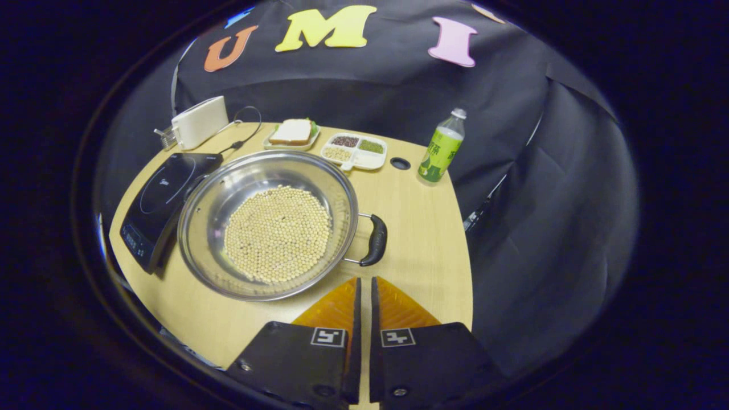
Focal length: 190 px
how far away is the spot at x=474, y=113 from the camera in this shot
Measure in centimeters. ~48.9 cm.
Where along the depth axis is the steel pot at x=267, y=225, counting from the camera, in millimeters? ~244 mm.
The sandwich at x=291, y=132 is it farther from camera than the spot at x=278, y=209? Yep.
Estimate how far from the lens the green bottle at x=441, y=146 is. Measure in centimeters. ~31.9 cm.
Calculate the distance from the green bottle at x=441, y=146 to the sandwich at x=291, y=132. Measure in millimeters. ~377 mm.
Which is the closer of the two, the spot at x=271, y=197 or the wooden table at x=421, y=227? The spot at x=271, y=197.
